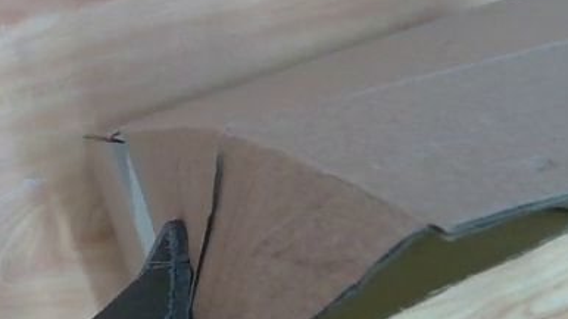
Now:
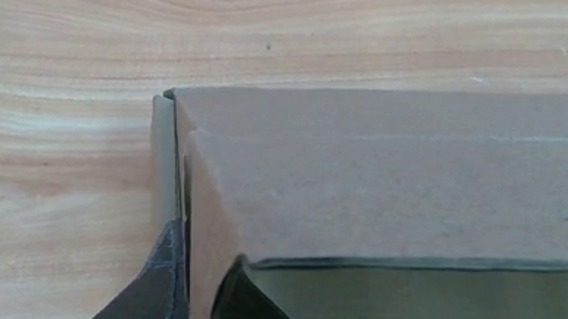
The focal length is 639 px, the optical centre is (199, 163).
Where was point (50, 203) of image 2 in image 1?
[16, 30]
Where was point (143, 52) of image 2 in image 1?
out of view
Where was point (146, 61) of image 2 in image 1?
out of view
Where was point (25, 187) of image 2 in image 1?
out of view
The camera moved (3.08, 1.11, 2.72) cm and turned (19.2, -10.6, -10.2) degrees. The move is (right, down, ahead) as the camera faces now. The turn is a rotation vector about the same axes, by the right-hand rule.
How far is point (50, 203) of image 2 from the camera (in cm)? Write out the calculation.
In image 1: (16, 30)
Lens distortion: small
Without the rotation = (16, 30) rotated by (-19.2, 10.6, 10.2) degrees = (148, 228)
Disparity in x = 148 - 50 = 98 px
Pixels from centre = 148 - 199 = -51 px
Depth = (focal length × move right - pixels from centre × move ahead) / disparity = (639 × 3.08 - (-51) × 2.72) / 98 = (1968.12 - (-138.72)) / 98 = 2106.84 / 98 = 21.5 cm
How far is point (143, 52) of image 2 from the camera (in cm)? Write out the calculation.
In image 1: out of view, so can't triangulate
Estimated depth ≈ 23.6 cm
